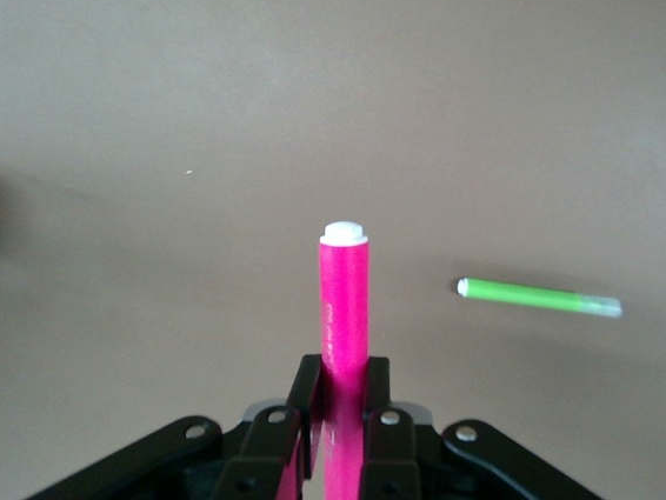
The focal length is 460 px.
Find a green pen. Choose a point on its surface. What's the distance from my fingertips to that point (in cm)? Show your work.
Where the fingertips would meet: at (348, 385), depth ≈ 16.4 cm
Green pen: at (478, 288), depth ≈ 37.4 cm
Ahead = object depth - fingertip depth = 37.4 - 16.4 = 21.0 cm
Right of the fingertips ≈ 9.3 cm
Down from the fingertips ≈ -0.3 cm
Total distance = √(ahead² + right² + down²) = √(21.0² + 9.3² + (-0.3)²) = 23.0 cm
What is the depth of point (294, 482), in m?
0.11
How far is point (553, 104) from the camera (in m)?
0.36
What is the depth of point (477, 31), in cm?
35.5
